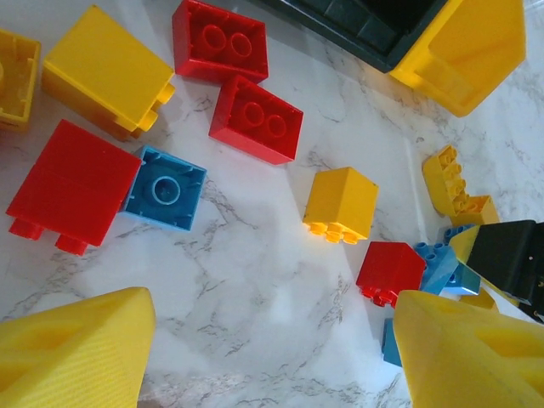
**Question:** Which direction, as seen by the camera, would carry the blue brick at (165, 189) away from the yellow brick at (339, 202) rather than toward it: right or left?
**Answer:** left

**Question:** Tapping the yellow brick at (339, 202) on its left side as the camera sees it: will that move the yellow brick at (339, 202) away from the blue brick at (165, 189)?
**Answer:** yes

